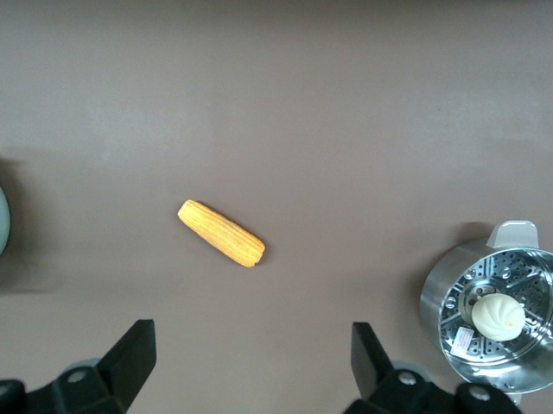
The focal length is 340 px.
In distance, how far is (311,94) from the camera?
0.55 meters

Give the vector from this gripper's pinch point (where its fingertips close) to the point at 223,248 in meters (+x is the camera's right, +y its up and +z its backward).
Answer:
(-0.080, -0.007, -0.385)

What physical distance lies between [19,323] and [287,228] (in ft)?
1.74

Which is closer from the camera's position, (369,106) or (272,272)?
(369,106)

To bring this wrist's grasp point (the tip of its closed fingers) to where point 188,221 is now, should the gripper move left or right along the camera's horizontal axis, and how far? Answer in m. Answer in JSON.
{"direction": "left", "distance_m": 0.136}

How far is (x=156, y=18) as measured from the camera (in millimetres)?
540

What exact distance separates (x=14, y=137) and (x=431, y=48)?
0.72 meters

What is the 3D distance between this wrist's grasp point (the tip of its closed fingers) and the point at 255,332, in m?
0.47

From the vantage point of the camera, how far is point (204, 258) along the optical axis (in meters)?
0.59

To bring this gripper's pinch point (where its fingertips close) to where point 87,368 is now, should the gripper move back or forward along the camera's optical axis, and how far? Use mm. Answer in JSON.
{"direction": "back", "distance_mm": 54}

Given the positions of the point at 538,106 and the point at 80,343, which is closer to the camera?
the point at 538,106

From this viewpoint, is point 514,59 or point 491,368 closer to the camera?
point 514,59

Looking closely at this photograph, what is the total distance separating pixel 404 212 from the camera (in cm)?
57.3

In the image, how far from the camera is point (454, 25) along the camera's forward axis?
1.743 ft

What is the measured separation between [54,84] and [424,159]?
2.086ft

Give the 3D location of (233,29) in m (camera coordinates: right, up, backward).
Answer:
(-0.073, 0.291, -0.539)

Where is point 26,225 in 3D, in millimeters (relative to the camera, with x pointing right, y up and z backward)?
(-450, -31, -591)

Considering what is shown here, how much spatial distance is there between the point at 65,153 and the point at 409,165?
588 millimetres

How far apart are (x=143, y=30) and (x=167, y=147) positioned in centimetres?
19.2

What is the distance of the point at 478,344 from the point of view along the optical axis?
58.6 cm

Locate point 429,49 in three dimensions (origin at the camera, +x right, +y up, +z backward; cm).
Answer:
(24.3, 25.8, -53.7)

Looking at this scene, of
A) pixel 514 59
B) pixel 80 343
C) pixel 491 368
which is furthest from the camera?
pixel 80 343

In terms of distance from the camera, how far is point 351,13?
0.53 metres

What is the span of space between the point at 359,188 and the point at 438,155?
14.2 centimetres

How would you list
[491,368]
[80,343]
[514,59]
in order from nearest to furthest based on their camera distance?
[514,59] → [491,368] → [80,343]

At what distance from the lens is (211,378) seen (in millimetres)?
622

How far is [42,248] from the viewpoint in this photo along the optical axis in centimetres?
59.6
